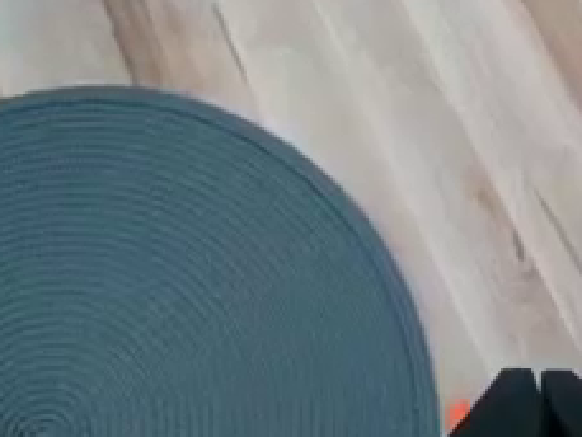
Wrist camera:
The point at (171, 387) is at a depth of 0.42 m.
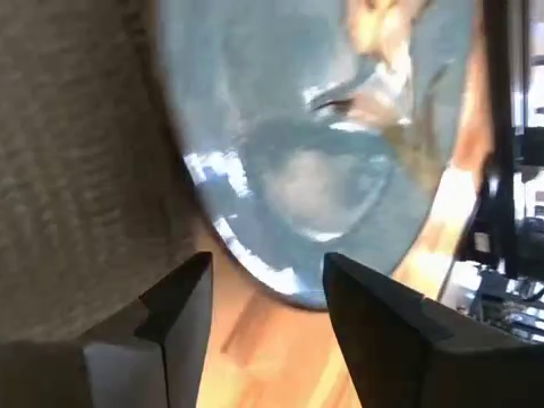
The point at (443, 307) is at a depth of 0.08 m.
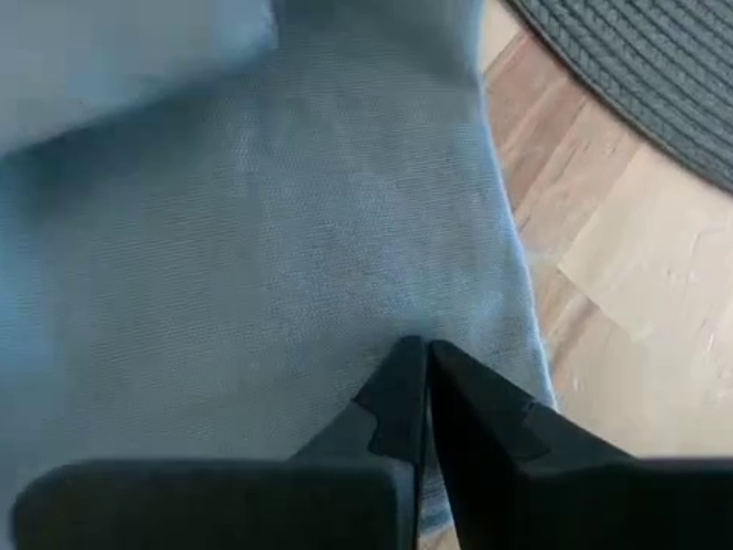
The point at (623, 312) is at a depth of 0.12 m.
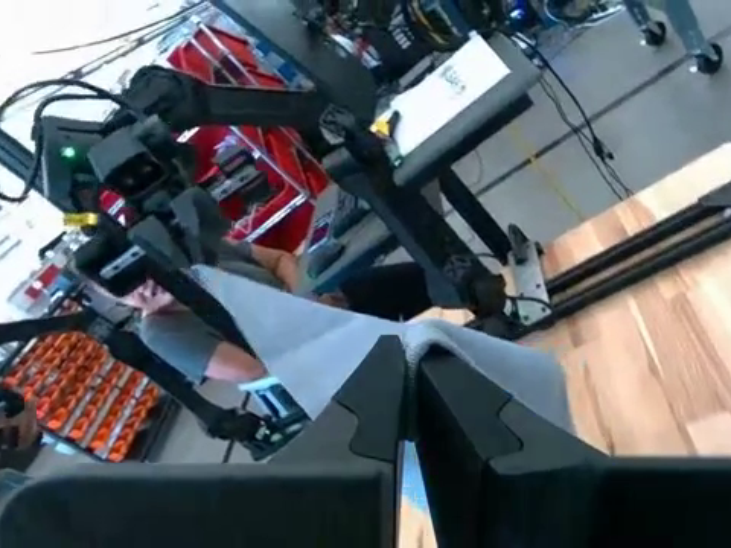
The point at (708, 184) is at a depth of 0.71 m.
